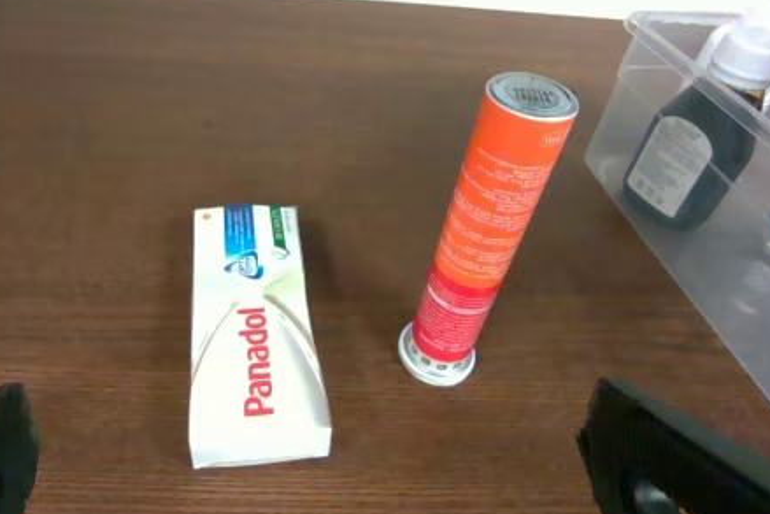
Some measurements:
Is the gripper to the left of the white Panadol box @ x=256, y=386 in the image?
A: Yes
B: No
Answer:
B
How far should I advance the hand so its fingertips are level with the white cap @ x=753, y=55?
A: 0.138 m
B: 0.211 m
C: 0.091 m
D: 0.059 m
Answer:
B
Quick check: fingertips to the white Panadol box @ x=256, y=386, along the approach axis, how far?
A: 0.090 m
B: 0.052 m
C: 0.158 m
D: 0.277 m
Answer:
A
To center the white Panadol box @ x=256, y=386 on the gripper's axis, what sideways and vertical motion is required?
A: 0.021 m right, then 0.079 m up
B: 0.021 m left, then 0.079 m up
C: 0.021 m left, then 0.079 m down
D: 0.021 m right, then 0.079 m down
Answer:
C
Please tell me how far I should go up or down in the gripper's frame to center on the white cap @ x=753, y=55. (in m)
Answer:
0.020 m up
